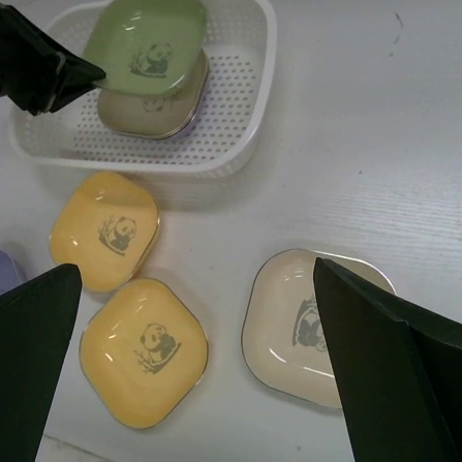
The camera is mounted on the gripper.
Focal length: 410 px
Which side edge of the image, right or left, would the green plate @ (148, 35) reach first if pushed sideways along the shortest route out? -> Left.
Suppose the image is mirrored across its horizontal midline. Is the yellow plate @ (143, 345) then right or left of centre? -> Left.
